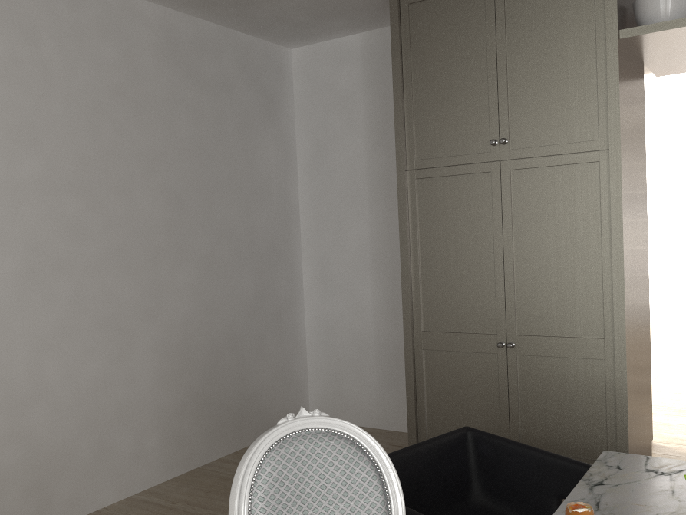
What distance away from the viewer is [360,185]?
13.5 feet

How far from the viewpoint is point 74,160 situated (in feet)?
9.92

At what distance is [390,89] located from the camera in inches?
156

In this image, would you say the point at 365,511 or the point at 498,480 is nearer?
the point at 365,511

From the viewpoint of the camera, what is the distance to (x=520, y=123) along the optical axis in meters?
3.02

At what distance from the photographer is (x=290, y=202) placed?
169 inches

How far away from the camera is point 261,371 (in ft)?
13.2

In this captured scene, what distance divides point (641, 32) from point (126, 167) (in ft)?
7.67

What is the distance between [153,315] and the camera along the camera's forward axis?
3362mm

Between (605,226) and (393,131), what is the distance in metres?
1.51

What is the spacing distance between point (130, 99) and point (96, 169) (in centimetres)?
40

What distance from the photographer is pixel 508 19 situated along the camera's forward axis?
3032mm

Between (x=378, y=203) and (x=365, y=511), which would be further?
(x=378, y=203)

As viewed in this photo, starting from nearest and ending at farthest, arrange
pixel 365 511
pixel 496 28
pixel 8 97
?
pixel 365 511 < pixel 8 97 < pixel 496 28

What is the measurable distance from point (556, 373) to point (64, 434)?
2.16m

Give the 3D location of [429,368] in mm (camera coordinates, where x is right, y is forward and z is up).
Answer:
(426, 3338, -549)

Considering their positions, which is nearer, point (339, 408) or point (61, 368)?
point (61, 368)

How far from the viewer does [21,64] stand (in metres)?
2.83

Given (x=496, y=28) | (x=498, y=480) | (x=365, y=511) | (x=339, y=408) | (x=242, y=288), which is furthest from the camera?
(x=339, y=408)

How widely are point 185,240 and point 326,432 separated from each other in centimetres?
234

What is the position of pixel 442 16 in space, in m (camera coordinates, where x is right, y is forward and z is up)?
(0.47, 3.21, 1.13)

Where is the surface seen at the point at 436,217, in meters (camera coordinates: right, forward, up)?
(0.45, 3.27, 0.19)

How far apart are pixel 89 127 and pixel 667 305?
7.68 metres
